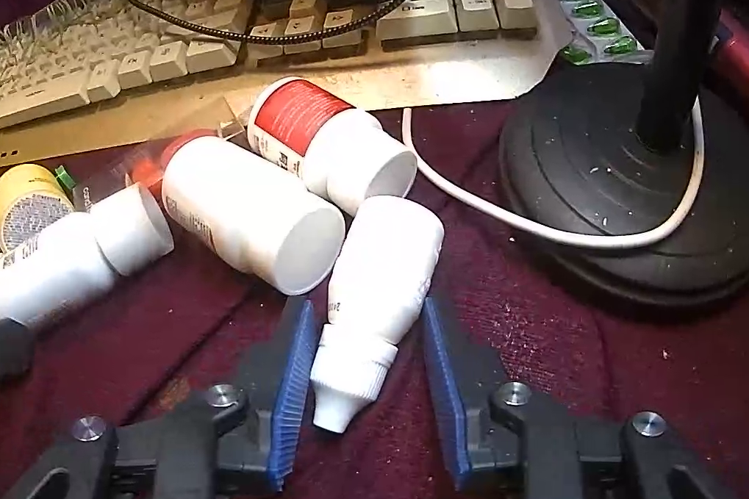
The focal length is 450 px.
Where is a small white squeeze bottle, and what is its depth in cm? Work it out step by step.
Position in the image: (381, 290)
Edges: (327, 300), (409, 331)
Size in the image = √((409 - 327)² + (331 - 300)²) = 88 px
Actual size ≈ 2.3 cm
Distance from the camera = focal length × actual size / size in the image = 450 × 2.3 / 88 = 11.8 cm
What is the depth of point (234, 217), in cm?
12.5
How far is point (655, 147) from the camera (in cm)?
12.3
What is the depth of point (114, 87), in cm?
22.3
